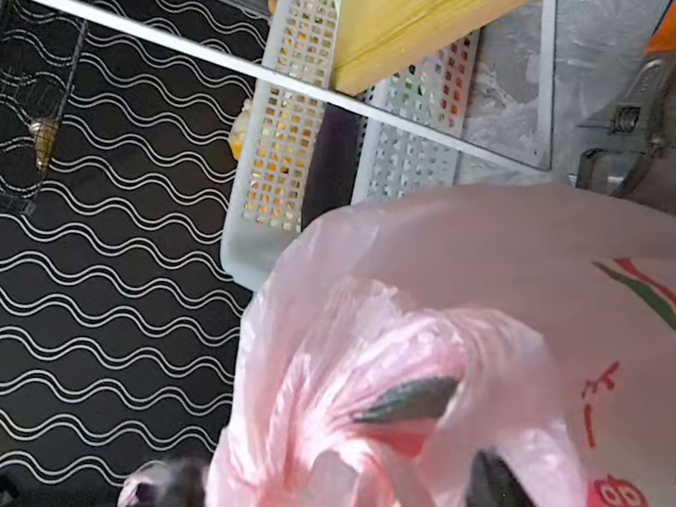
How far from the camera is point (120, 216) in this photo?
779 millimetres

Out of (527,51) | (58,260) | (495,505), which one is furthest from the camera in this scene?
(58,260)

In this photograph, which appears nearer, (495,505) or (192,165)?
(495,505)

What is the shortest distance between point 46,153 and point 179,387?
0.34 metres

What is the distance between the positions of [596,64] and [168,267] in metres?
0.60

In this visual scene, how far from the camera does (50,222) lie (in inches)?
29.03

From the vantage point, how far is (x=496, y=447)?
140 millimetres

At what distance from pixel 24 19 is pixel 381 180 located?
0.57 metres

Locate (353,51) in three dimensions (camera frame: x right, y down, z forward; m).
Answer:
(0.007, -0.101, 0.307)

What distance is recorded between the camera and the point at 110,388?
2.527 ft

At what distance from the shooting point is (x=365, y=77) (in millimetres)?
298

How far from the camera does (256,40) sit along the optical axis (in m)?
0.89

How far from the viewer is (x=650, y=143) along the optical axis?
1.053 ft

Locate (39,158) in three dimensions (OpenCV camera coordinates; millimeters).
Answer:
(-301, -92, 599)

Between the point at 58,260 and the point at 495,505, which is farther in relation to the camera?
the point at 58,260

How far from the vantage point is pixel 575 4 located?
0.39 metres

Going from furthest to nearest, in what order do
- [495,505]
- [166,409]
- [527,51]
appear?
[166,409]
[527,51]
[495,505]

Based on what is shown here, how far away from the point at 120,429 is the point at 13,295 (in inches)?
7.84

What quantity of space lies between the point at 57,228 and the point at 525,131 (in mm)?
579

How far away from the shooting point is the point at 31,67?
0.72m

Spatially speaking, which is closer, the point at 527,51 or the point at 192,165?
the point at 527,51

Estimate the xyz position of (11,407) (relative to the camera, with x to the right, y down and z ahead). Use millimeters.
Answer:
(-370, 157, 716)

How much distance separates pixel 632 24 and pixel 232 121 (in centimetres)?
61.6
